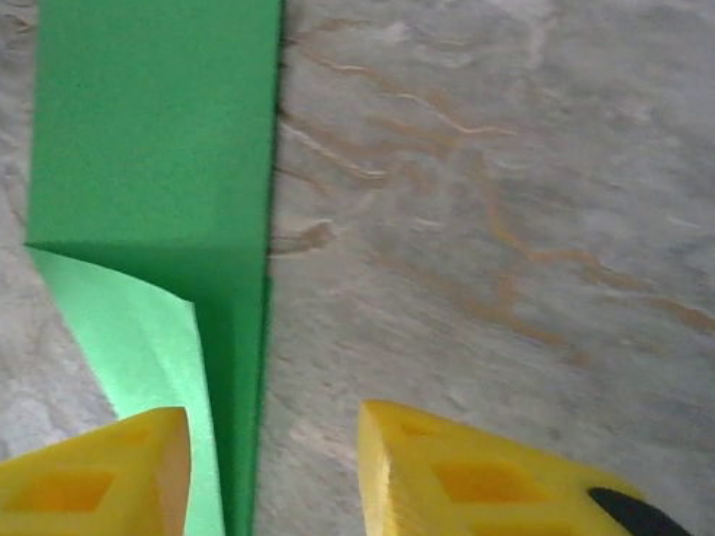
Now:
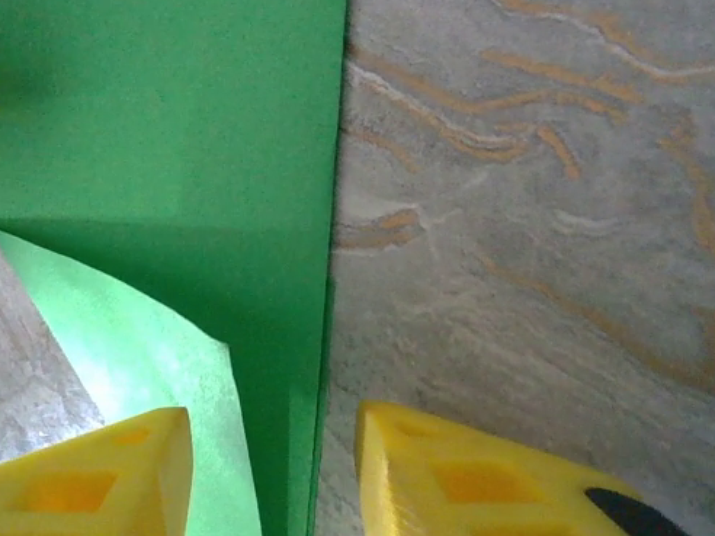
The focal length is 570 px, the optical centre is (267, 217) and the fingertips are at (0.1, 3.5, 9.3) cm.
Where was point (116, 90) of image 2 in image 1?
[123, 143]
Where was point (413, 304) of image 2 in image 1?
[328, 289]
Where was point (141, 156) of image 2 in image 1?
[140, 189]
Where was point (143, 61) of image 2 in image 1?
[136, 123]
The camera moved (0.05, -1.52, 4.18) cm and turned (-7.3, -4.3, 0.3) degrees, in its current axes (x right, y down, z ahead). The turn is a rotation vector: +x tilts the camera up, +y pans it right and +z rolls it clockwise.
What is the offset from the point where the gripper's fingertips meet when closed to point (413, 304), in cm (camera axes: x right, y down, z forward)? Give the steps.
Same point in image 1: (328, 289)
Lens distortion: small
With the camera's turn undone = (328, 289) rotated by (7.3, 4.3, -0.3) degrees = (371, 216)
Shift in y = 216 − 304 = -88 px
Pixels from centre = 216 − 217 = -1 px
Depth = (focal length × move down − pixels from centre × move ahead) ÷ shift = (570 × (-1.52) − (-1) × 4.18) ÷ (-88) = (-866.4 − (-4.18)) ÷ (-88) = -862.22 ÷ (-88) = 9.8 cm
Right of the camera = (x − centre x) × depth ÷ focal length = (413 − 267) × 9.8 ÷ 570 = 2.5 cm
Down from the camera = (y − centre y) × depth ÷ focal length = (304 − 217) × 9.8 ÷ 570 = 1.5 cm
From the fingertips = (right, down, depth) − fingertips = (2.5, 1.5, 9.8) − (0.1, 3.5, 9.3) = (2.4, -2.0, 0.5) cm
Is that point where the fingertips would close? maybe
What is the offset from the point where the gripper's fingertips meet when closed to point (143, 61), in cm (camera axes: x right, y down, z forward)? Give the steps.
Same point in image 1: (136, 123)
Lens distortion: small
With the camera's turn undone = (136, 123) rotated by (7.3, 4.3, -0.3) degrees = (177, 49)
Shift in x = 177 − 143 = 34 px
Pixels from centre = 177 − 267 = -90 px
Depth = (focal length × move right − pixels from centre × move ahead) ÷ shift = (570 × 0.05 − (-90) × 4.18) ÷ 34 = (28.5 − (-376.2)) ÷ 34 = 404.7 ÷ 34 = 11.9 cm
Right of the camera = (x − centre x) × depth ÷ focal length = (143 − 267) × 11.9 ÷ 570 = -2.6 cm
Down from the camera = (y − centre y) × depth ÷ focal length = (61 − 217) × 11.9 ÷ 570 = -3.3 cm
From the fingertips = (right, down, depth) − fingertips = (-2.6, -3.3, 11.9) − (0.1, 3.5, 9.3) = (-2.7, -6.8, 2.6) cm
Is that point where the fingertips would close? no
